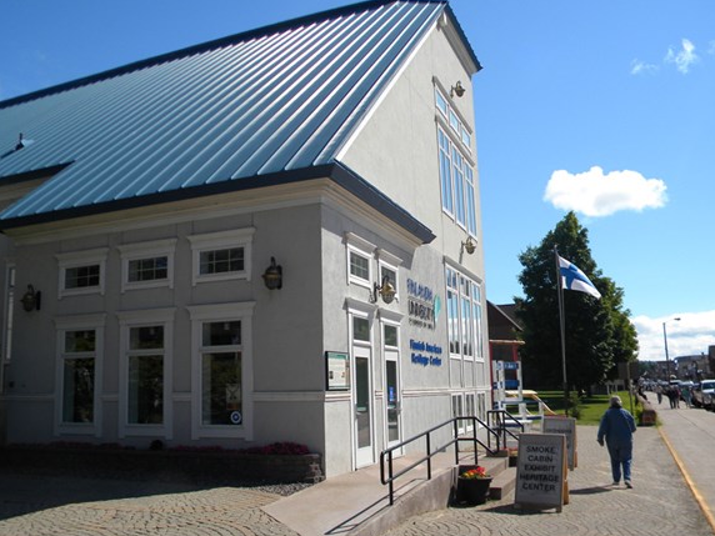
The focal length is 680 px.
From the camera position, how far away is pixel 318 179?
11.8 m

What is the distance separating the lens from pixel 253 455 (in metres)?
11.1

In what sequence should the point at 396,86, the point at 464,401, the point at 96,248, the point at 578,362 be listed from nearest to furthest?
the point at 96,248, the point at 396,86, the point at 464,401, the point at 578,362

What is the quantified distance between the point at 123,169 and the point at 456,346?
10536 millimetres

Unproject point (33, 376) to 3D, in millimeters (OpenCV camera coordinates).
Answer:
(-6923, 2320, 14426)

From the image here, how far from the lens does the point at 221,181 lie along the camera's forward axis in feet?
40.1

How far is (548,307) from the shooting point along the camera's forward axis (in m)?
49.8

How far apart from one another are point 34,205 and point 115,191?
7.35 ft

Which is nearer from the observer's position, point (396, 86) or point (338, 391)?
point (338, 391)

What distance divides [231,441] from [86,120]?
13011mm

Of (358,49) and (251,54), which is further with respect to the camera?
(251,54)

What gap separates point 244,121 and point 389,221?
12.9ft

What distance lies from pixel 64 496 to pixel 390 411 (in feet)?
22.0

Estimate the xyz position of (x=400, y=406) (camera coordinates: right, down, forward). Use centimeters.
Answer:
(94, 302, 1487)

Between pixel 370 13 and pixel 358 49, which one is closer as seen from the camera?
pixel 358 49

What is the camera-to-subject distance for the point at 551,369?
162ft

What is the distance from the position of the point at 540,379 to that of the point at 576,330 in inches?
217

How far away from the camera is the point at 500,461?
1390cm

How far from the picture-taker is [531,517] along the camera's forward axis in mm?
10330

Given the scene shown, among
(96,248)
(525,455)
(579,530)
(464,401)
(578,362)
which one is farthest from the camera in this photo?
(578,362)

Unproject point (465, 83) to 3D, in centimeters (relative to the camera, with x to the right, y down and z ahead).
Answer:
(395, -676, 2514)

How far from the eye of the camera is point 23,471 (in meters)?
12.6

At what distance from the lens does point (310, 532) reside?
26.2 feet
